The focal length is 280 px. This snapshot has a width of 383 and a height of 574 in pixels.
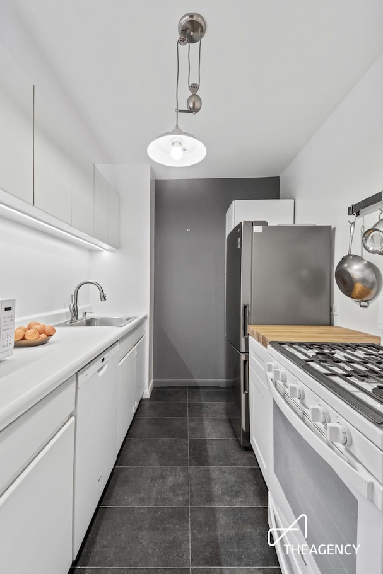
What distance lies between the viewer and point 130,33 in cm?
143

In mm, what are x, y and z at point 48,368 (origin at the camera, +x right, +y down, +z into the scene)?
(-544, 308, 1072)

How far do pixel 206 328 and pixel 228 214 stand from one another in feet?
4.56

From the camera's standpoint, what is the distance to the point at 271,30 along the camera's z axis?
142 centimetres

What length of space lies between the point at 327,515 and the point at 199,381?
2.73 meters

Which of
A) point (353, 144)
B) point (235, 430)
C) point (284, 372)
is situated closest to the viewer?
point (284, 372)

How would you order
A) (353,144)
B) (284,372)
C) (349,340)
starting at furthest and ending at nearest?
(353,144) → (349,340) → (284,372)

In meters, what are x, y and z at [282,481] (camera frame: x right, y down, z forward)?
(0.39, 0.83, 1.23)

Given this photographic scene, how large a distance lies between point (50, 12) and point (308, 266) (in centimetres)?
213

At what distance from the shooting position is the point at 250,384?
2.07 meters

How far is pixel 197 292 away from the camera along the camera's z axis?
350cm

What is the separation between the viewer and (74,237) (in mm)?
2328

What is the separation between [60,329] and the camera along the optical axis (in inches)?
78.9

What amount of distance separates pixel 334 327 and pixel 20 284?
2.18 m

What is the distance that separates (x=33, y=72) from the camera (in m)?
1.69

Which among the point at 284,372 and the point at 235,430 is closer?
the point at 284,372

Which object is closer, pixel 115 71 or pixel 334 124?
pixel 115 71

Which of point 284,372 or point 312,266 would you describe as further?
point 312,266

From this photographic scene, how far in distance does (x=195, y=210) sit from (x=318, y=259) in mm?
1755

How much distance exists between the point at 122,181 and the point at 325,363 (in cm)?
280

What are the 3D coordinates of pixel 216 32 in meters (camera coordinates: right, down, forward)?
(0.13, -1.31, 1.43)

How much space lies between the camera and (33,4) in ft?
4.17

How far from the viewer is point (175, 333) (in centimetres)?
350
